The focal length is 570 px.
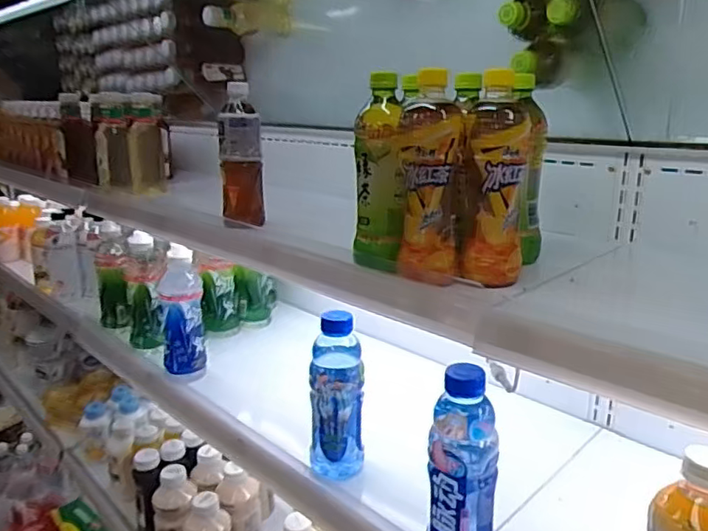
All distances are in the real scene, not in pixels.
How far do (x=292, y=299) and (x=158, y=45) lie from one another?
0.684 metres

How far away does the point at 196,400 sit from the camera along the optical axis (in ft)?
2.870

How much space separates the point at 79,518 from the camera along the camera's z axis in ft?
4.572

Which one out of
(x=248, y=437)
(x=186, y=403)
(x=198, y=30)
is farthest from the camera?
(x=198, y=30)

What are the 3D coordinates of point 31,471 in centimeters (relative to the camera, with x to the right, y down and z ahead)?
(-92.5, 59.0, 170.5)

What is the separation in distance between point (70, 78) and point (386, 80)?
1704 millimetres

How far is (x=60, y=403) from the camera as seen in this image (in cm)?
126.6

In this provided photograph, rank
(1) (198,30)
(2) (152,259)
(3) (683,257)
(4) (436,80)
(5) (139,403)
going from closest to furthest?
(4) (436,80)
(3) (683,257)
(2) (152,259)
(5) (139,403)
(1) (198,30)

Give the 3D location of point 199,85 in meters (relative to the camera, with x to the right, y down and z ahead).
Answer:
(-0.379, -0.443, 1.402)

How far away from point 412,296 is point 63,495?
1.545 metres

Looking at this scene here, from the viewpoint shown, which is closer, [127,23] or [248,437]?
[248,437]

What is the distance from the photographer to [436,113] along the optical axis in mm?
550

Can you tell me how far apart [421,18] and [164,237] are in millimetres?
843

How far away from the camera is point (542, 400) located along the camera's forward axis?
2.767 feet

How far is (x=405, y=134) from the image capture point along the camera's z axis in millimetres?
573

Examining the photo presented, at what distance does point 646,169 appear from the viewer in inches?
27.93

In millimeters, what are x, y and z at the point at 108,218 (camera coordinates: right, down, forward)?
(-497, -96, 1178)

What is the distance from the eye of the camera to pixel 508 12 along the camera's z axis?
703mm

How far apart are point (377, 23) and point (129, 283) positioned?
33.81 inches

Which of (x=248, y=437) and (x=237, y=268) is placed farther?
(x=237, y=268)

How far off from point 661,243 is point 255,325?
2.594ft

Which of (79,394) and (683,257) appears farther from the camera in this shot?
(79,394)

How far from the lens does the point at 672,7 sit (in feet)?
2.487
